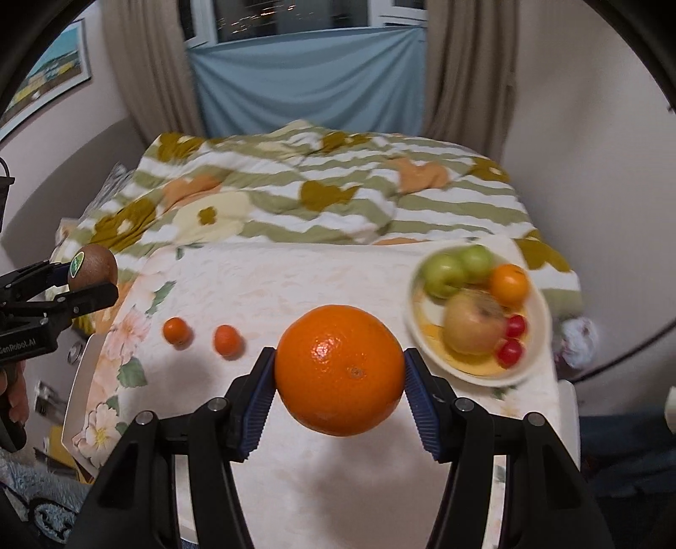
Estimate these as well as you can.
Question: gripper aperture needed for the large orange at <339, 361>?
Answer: 5.2 centimetres

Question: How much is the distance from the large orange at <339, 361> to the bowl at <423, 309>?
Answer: 23.3 centimetres

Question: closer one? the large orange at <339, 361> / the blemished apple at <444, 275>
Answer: the large orange

